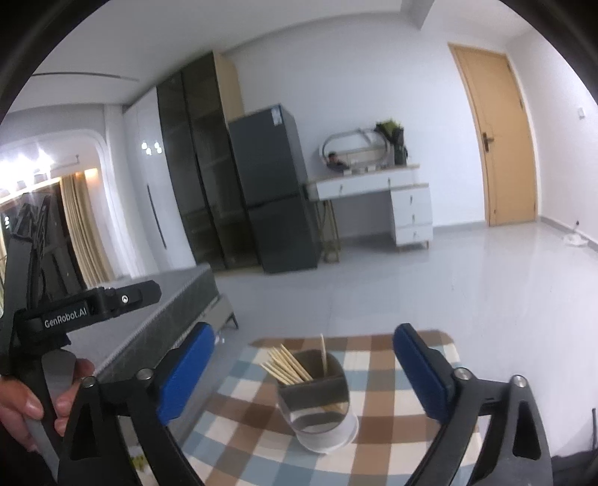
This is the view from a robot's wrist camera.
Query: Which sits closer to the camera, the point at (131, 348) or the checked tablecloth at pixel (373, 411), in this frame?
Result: checked tablecloth at pixel (373, 411)
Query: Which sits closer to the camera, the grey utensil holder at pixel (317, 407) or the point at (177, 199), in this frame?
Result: grey utensil holder at pixel (317, 407)
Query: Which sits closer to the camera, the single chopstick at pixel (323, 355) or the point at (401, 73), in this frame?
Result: single chopstick at pixel (323, 355)
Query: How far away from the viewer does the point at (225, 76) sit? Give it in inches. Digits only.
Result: 65.3
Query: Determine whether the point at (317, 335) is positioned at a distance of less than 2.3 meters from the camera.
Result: Yes
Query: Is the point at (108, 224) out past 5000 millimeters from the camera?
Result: No
